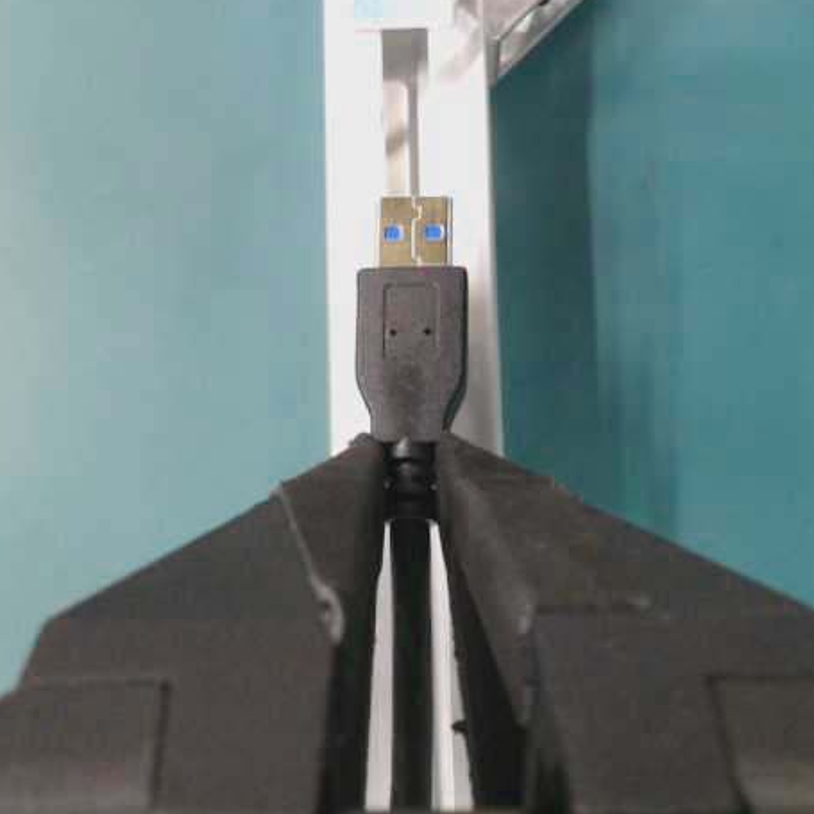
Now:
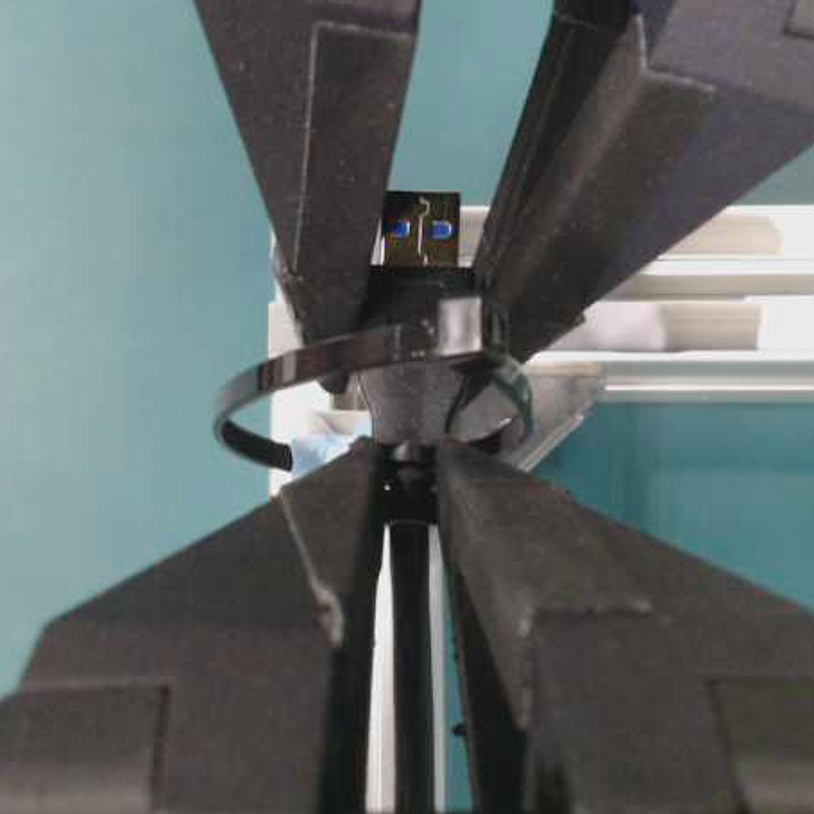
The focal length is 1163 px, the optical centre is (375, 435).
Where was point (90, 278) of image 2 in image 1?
out of view
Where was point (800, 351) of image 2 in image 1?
out of view
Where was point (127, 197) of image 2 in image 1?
out of view
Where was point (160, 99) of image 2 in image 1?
out of view
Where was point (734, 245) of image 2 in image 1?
out of view
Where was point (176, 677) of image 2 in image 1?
on the gripper
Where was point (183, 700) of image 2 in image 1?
on the gripper
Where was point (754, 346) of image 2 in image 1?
out of view
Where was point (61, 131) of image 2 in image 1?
out of view
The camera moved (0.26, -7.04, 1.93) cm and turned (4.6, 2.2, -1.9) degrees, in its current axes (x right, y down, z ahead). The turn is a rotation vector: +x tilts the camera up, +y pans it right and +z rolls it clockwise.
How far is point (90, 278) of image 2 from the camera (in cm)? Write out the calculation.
Same point in image 1: out of view, so can't triangulate
Depth by eye ≈ 23.6 cm
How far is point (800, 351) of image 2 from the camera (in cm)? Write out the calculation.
Same point in image 1: out of view, so can't triangulate
Depth by eye ≈ 19.9 cm
